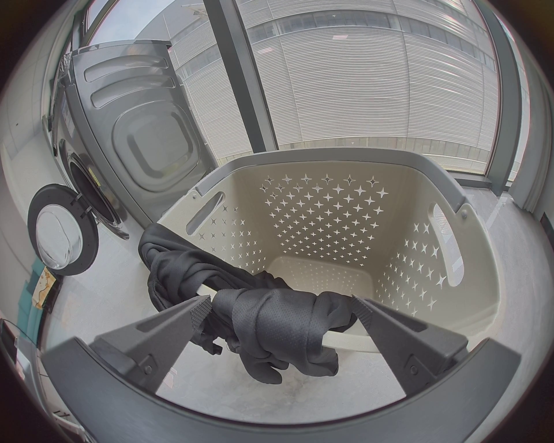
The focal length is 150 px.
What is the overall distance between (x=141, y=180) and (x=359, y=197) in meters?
0.516

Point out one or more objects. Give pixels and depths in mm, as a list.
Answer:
- garment (272, 325): 93 mm

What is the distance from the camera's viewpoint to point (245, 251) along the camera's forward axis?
1.255 feet

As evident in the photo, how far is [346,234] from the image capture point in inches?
13.16

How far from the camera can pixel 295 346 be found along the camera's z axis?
3.26 inches

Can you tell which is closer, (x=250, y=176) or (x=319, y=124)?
(x=250, y=176)

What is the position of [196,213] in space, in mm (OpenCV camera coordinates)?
(-148, -13, 257)

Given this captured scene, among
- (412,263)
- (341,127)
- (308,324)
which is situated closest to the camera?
(308,324)

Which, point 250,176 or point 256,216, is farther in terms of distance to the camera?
point 256,216

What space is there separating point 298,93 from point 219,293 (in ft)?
2.569

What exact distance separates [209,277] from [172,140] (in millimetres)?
467

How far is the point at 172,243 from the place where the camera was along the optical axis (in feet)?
0.575

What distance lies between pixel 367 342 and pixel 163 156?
1.834 ft

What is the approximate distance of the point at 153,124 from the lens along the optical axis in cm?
30.7

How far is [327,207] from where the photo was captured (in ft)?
1.010

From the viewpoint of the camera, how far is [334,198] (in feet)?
0.938

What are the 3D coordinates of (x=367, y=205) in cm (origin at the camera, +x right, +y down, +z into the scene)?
(17.2, -3.0, 26.1)

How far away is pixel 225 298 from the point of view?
0.395 ft
